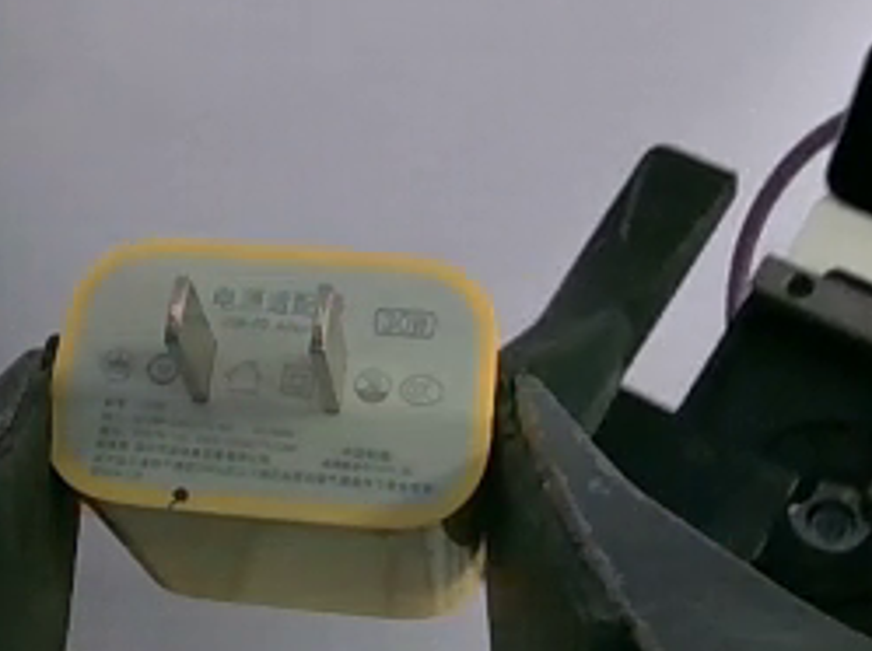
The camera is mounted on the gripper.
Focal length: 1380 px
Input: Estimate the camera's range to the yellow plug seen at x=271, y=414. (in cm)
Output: About 13 centimeters from the camera.
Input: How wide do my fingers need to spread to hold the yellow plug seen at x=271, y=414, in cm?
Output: 4 centimeters or so.
